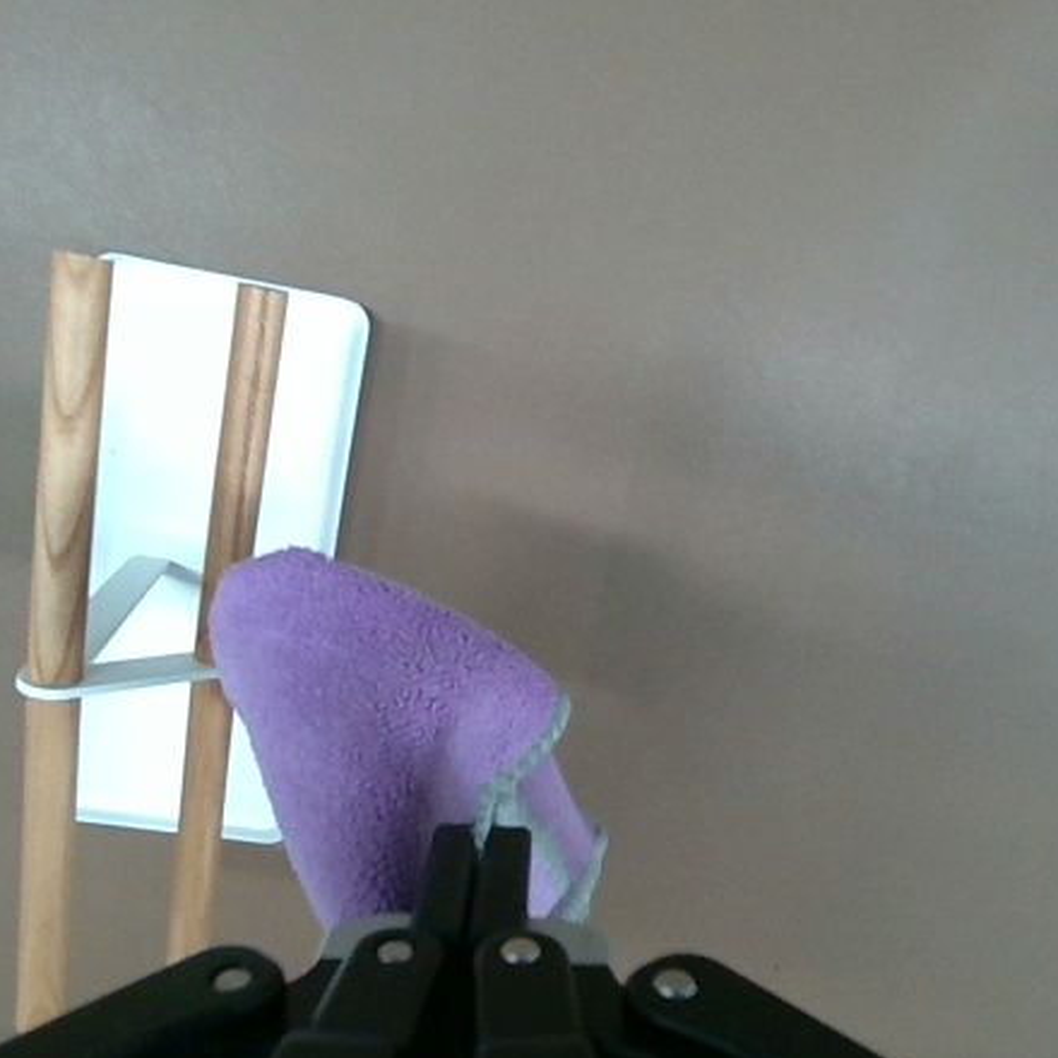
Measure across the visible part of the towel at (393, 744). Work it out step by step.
Actual size: about 6.0 cm
Edges: (264, 778), (566, 699)
Size in the image = sqrt((566 - 264)^2 + (778 - 699)^2) = 312 px
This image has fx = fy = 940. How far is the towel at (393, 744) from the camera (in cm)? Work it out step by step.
Depth = focal length * actual size / size in the image = 940 * 6.0 / 312 = 18.1 cm
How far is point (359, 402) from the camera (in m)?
0.38
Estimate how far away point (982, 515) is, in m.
0.43
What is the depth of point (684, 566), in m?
0.41
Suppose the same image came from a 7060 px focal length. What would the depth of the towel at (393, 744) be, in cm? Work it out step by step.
Depth = focal length * actual size / size in the image = 7060 * 6.0 / 312 = 135.8 cm
